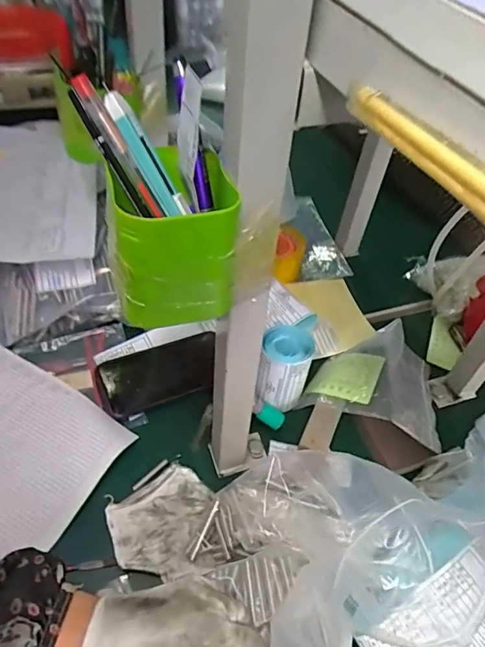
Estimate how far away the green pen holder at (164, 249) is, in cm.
29.6
